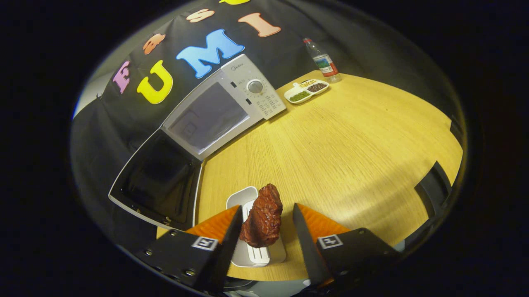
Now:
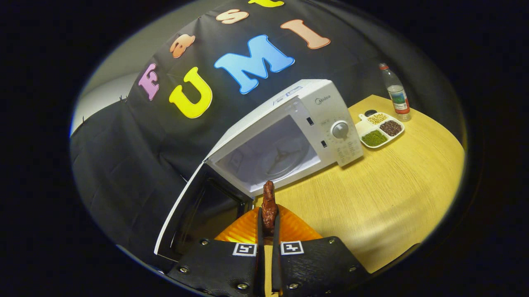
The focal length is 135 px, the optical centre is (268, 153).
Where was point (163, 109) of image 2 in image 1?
[131, 99]
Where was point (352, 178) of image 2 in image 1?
[276, 127]
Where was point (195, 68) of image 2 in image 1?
[160, 61]
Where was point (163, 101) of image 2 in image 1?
[131, 92]
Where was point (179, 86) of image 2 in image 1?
[146, 77]
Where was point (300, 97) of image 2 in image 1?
[221, 68]
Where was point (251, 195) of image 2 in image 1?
[200, 157]
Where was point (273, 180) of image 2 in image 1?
[215, 140]
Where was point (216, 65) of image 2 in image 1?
[178, 57]
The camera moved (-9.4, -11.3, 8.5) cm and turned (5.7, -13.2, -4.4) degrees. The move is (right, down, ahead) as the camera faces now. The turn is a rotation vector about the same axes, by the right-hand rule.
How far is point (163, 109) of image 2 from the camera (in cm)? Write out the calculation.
Same point in image 1: (131, 99)
Lens distortion: too large to triangulate
Depth by eye ≈ 68.5 cm
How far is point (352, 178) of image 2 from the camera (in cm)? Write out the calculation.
Same point in image 1: (276, 127)
Lens distortion: too large to triangulate
Depth by eye ≈ 28.3 cm
